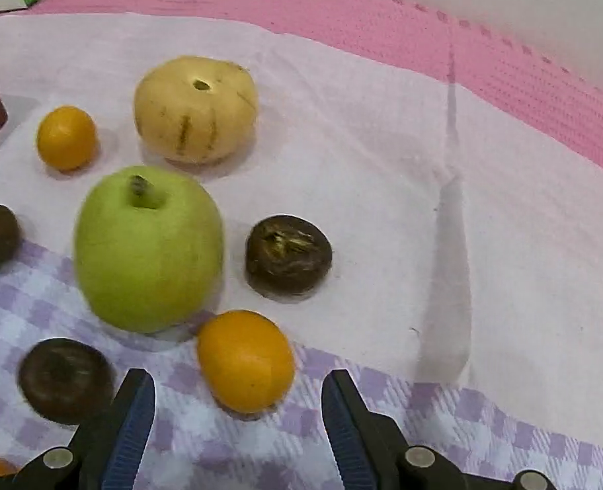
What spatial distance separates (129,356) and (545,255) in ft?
0.786

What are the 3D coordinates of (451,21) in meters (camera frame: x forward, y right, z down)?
(0.368, 0.168, -0.237)

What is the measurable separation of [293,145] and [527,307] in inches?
6.43

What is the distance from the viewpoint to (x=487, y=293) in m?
0.197

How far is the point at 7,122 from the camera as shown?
0.228 m

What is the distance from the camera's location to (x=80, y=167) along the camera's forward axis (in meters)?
0.211

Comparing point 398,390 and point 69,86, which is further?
point 69,86

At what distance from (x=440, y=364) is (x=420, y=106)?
0.613 ft

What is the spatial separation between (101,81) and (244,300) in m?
0.202

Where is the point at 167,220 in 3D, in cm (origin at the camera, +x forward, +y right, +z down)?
(13.0, -4.4, -0.8)

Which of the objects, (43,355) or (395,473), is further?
(43,355)

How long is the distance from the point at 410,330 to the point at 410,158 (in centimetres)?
11.0

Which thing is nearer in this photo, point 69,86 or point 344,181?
point 344,181

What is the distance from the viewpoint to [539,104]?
0.318 m

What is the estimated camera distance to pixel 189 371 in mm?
161

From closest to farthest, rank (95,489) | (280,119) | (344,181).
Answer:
1. (95,489)
2. (344,181)
3. (280,119)

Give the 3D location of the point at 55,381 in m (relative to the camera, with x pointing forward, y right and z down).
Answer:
(0.127, -0.092, 0.051)

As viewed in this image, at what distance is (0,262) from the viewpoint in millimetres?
166

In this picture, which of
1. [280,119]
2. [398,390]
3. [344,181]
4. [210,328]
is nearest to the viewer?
[210,328]

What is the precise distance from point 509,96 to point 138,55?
31.4 centimetres

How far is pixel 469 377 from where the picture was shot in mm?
159

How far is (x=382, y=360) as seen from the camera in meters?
0.176

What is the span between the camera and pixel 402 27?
34.2cm
